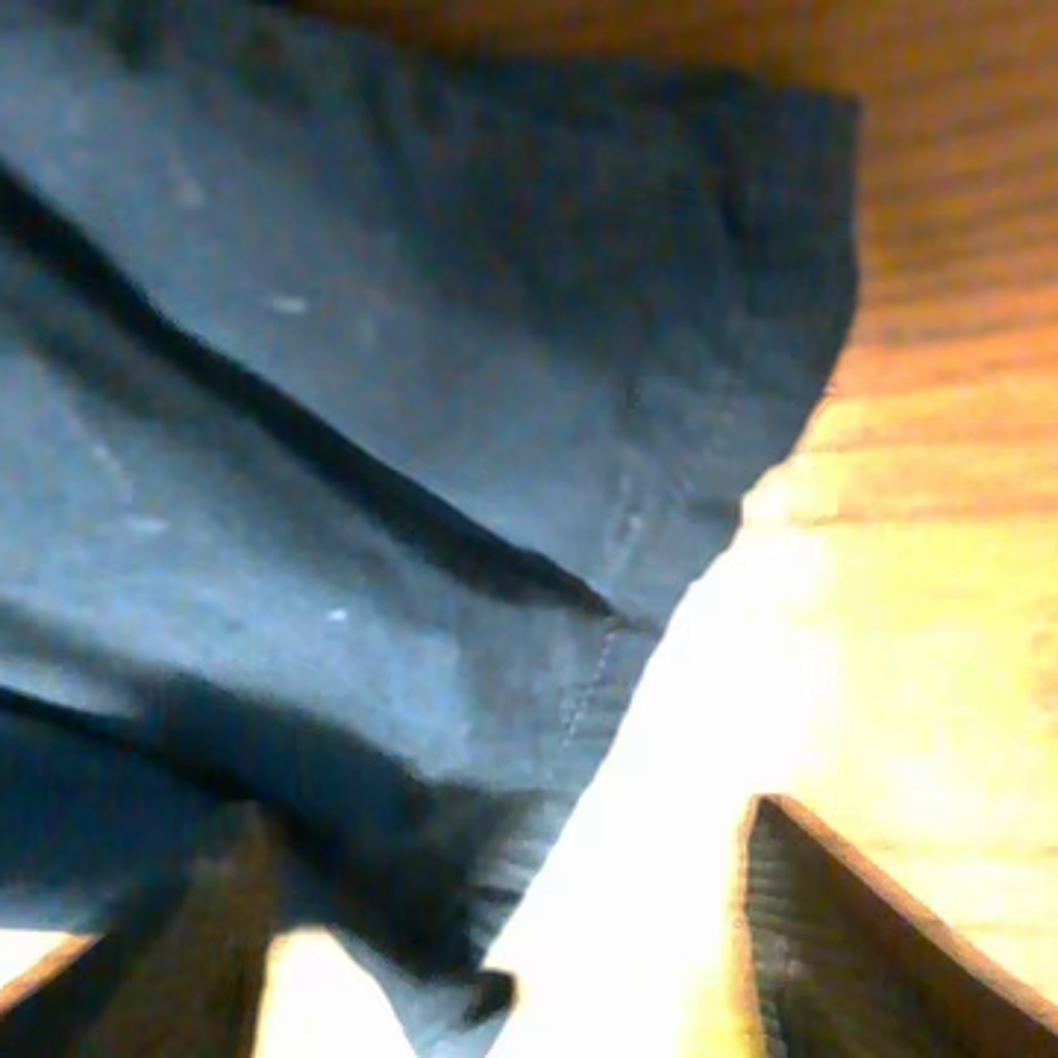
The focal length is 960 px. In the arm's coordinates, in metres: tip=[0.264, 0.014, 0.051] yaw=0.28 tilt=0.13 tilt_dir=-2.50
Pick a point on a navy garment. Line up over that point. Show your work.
Navy garment: at (198, 357)
Going straight down, the gripper lands at: (547, 585)
Offset right in the picture ≈ -0.050 m
Offset up in the picture ≈ 0.034 m
Picture right, in the arm's axes = (cos(yaw), sin(yaw)) = (cos(0.28), sin(0.28)) = (0.961, 0.276)
Picture up, in the arm's axes = (-sin(yaw), cos(yaw)) = (-0.276, 0.961)
Move = offset right × picture right + offset up × picture up = -0.050 × (0.961, 0.276) + 0.034 × (-0.276, 0.961) = (-0.057, 0.019) m
New position = tip + move = (0.264, 0.014) + (-0.057, 0.019) = (0.207, 0.033) m
Distance to move = √((-0.057)² + 0.019²) = 0.060 m
Lined up to begin with (within 0.02 m)? 0.060 ≥ 0.02, so no
